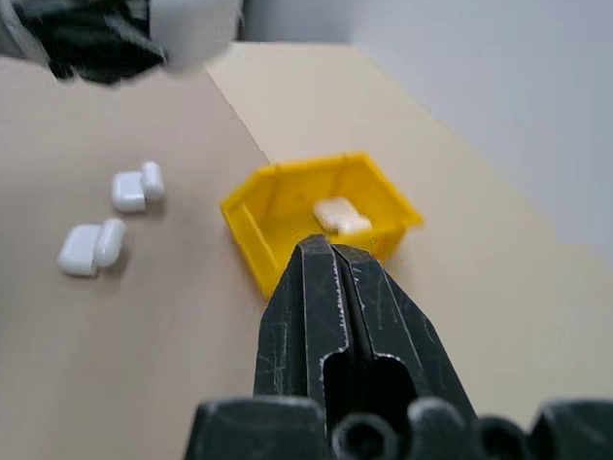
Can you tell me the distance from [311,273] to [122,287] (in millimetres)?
298

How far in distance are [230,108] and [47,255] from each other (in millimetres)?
334

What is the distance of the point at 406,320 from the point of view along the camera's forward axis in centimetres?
6.5

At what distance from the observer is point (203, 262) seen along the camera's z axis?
0.360m

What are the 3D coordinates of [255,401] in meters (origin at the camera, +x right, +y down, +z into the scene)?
(-0.006, 0.022, 0.048)

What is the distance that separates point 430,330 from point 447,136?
671 mm

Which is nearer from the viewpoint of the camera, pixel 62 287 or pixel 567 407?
pixel 567 407

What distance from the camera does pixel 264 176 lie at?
37.3cm

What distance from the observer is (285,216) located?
0.432 metres

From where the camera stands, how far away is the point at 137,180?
381 mm

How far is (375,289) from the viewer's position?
6.9cm

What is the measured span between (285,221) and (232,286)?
10.7 cm

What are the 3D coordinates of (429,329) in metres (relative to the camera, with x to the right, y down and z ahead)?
(0.021, 0.017, 0.065)

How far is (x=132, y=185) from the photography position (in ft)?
1.231

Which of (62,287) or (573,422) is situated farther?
(62,287)

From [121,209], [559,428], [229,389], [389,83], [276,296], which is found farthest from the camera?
[389,83]

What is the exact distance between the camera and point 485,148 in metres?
0.619

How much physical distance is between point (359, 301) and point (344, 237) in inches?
10.92

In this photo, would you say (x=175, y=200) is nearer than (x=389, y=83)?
Yes

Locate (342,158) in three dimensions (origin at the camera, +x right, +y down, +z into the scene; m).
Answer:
(0.040, -0.080, 0.426)

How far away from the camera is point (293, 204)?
1.404 feet

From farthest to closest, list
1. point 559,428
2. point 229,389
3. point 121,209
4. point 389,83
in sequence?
1. point 389,83
2. point 121,209
3. point 229,389
4. point 559,428
